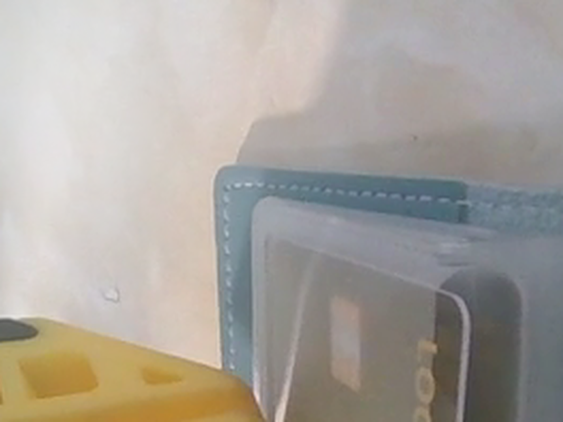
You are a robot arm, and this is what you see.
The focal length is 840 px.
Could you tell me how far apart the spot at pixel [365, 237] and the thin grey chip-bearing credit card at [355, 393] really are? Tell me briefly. The distance is about 2.2 centimeters.
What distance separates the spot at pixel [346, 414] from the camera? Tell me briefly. It's about 11.6 centimeters away.
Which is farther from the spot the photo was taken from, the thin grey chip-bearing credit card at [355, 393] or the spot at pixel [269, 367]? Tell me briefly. The spot at pixel [269, 367] sits farther back.
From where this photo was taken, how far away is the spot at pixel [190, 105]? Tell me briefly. 15.8 centimeters, roughly.
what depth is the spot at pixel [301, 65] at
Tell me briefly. About 13.6 centimeters from the camera.
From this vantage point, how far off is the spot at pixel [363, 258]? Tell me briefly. Its depth is about 11.4 centimeters.
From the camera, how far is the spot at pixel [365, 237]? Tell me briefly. Estimated at 11.6 centimeters.
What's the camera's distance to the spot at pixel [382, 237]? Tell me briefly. Its depth is about 11.4 centimeters.
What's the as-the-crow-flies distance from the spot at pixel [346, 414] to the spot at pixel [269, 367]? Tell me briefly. Close to 2.4 centimeters.
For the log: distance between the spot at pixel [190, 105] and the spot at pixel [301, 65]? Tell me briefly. Around 2.9 centimeters.
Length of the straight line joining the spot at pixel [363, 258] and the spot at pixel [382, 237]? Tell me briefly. It's about 0.4 centimeters.
